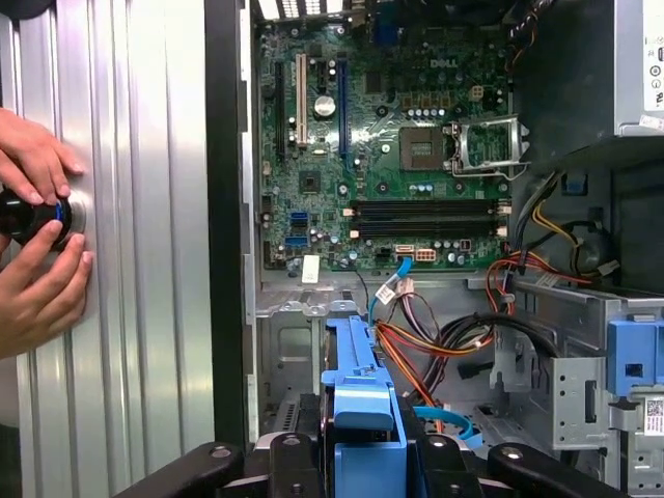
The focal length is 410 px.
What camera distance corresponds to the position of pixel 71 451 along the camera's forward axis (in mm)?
433

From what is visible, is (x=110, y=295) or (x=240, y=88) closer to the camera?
(x=240, y=88)

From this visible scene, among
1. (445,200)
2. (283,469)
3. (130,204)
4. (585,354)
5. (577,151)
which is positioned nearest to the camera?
(283,469)

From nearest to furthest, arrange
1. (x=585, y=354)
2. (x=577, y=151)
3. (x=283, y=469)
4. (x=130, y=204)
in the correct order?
(x=283, y=469) → (x=585, y=354) → (x=577, y=151) → (x=130, y=204)

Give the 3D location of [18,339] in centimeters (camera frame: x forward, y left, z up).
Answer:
(39.7, 30.7, -8.4)

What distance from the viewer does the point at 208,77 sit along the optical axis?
0.247 meters

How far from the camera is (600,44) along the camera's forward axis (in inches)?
10.72

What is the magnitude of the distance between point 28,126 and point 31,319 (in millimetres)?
185

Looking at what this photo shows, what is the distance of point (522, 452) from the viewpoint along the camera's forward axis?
10.5cm

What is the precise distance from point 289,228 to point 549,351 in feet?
0.812

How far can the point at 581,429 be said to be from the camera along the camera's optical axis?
0.262m

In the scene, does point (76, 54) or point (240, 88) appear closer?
point (240, 88)

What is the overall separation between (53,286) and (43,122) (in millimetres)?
174

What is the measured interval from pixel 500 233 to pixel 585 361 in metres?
0.151

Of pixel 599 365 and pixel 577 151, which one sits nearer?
pixel 599 365

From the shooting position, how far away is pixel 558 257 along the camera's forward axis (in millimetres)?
411

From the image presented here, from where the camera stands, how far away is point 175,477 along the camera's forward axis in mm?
92

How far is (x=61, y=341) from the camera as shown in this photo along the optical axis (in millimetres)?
429

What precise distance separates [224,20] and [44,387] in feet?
1.361

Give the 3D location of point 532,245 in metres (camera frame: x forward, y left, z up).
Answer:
(0.409, -0.201, 0.009)

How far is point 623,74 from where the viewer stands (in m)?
0.260

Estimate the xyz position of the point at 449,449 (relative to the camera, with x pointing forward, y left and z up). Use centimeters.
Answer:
(10.7, -3.1, -5.1)

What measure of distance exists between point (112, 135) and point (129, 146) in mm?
21
